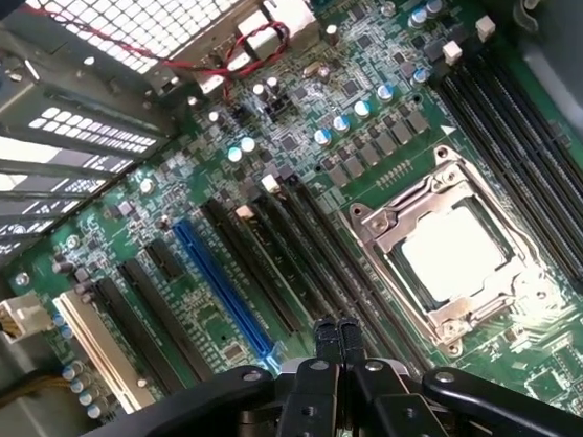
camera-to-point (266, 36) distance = 0.21 m
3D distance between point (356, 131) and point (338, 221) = 0.05 m
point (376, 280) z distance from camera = 0.23 m
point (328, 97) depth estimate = 0.23 m
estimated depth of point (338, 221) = 0.23 m
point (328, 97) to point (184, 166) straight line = 0.09 m
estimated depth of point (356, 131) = 0.23 m
